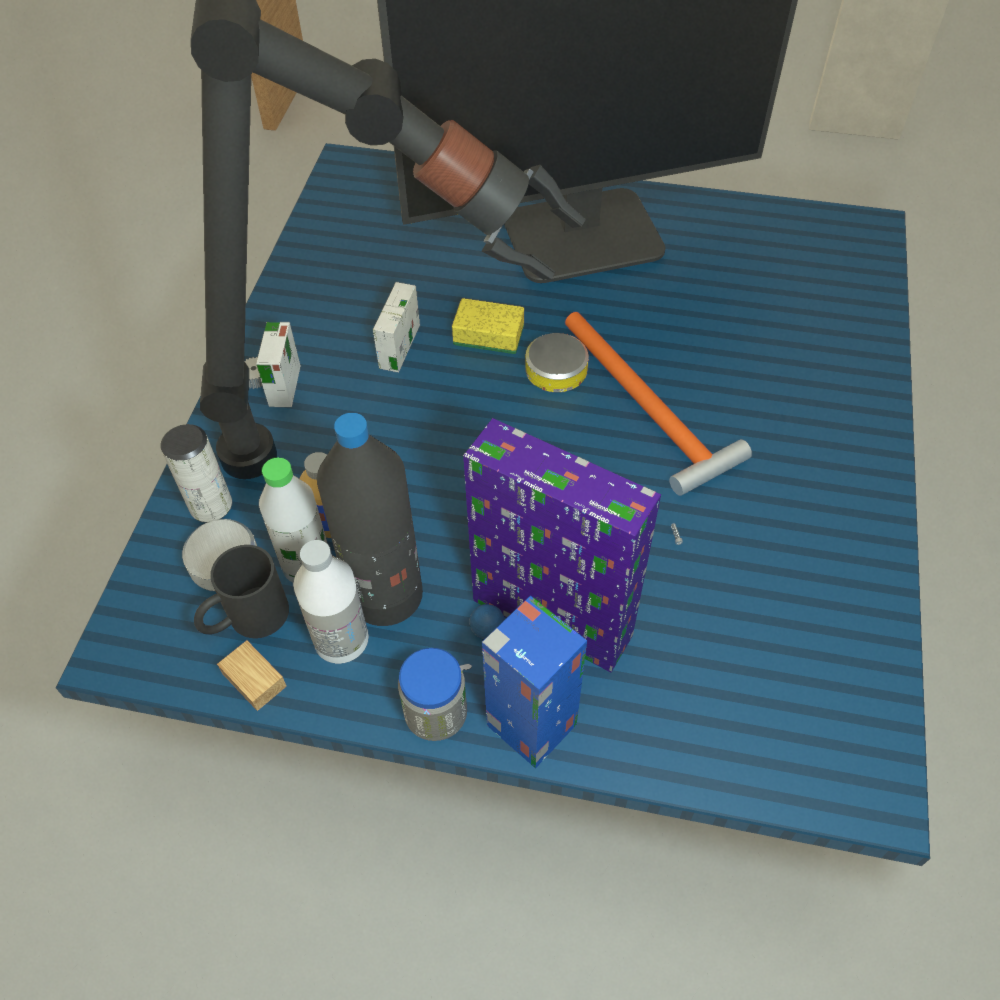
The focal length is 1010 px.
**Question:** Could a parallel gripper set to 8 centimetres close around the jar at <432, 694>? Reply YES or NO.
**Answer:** YES

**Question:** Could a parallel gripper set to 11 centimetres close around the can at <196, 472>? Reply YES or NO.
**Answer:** YES

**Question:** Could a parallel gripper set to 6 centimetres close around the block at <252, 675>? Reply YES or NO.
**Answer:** YES

